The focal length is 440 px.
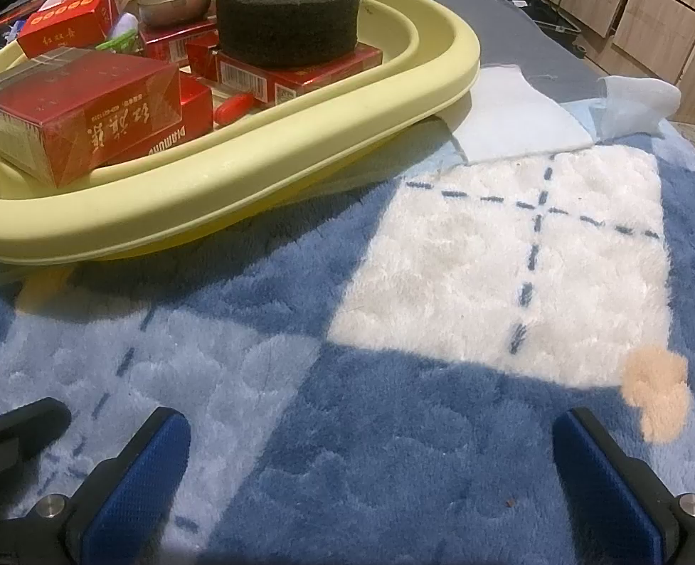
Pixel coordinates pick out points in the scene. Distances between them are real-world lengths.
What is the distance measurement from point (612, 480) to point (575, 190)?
0.415 ft

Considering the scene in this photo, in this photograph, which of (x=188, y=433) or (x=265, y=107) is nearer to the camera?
(x=188, y=433)

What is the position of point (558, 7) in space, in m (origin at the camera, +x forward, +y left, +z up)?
(1.389, -0.825, 1.097)

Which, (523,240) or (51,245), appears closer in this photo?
(51,245)

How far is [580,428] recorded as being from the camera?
96 mm

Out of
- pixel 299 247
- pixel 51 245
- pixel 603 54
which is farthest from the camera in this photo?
pixel 603 54

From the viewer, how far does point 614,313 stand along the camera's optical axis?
135 mm

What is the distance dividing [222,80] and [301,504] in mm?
173

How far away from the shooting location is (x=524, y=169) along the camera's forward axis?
0.171m

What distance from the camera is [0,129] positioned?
12.0 centimetres

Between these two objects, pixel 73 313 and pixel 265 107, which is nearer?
pixel 73 313

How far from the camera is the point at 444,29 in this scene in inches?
7.77

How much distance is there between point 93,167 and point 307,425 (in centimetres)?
10.4

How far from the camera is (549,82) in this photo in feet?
0.681

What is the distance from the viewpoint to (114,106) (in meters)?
0.120

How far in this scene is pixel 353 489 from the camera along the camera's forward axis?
101 millimetres

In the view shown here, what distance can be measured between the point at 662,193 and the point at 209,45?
0.219m

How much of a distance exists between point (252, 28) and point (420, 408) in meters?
0.150

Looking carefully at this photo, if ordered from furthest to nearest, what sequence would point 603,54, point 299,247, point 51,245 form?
point 603,54
point 299,247
point 51,245

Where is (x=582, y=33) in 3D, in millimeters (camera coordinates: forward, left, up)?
(1380, -907, 982)

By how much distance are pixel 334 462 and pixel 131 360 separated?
64mm

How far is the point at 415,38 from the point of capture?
0.674ft

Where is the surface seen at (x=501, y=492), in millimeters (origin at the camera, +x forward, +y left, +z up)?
(102, -39, -54)
